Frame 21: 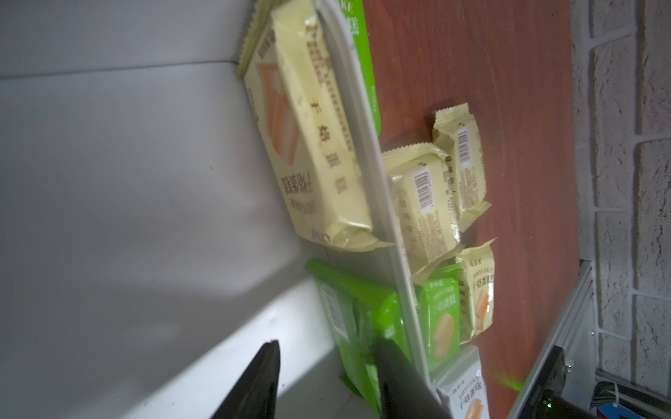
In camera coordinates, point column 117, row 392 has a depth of 8.6 cm.
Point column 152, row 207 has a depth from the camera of 8.9 cm.
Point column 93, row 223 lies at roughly 8.0 cm from the camera.
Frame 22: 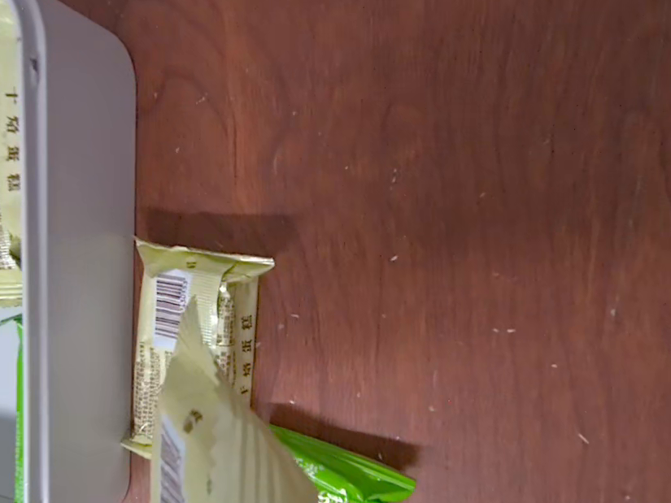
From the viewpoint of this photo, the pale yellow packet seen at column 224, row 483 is 8.4 cm away.
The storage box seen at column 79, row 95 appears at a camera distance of 16.8 cm.
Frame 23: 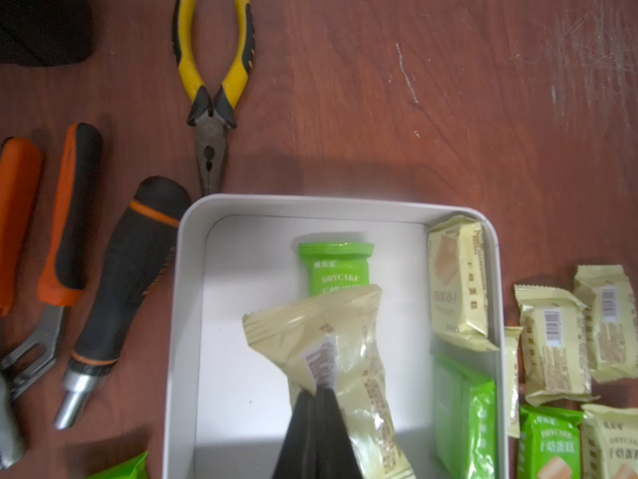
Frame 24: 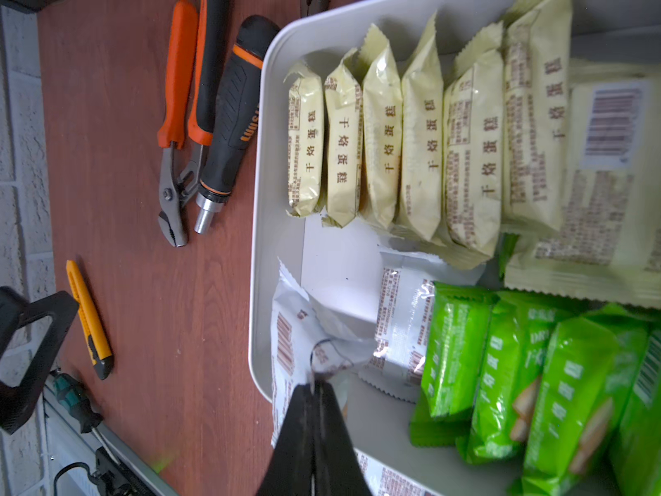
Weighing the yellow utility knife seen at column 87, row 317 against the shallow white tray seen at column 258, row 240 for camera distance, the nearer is the shallow white tray.
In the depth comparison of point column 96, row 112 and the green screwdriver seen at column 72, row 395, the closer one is point column 96, row 112.
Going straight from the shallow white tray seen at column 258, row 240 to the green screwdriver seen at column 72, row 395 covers 46.4 cm.
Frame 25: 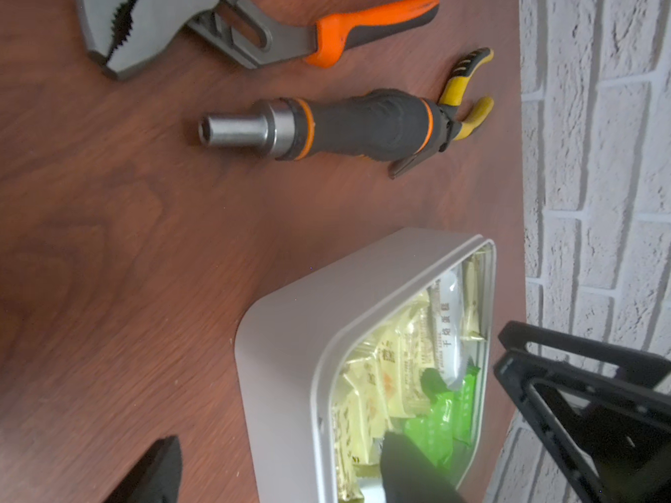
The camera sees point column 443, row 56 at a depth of 28.2 cm.
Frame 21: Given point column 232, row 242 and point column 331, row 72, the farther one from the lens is point column 232, row 242.
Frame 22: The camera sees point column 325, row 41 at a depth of 18.9 cm.
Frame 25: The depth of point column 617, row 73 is 42.1 cm.
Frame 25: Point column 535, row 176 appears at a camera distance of 53.1 cm.
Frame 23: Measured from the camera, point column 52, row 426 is 17.2 cm away.
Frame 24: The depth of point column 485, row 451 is 12.4 cm.
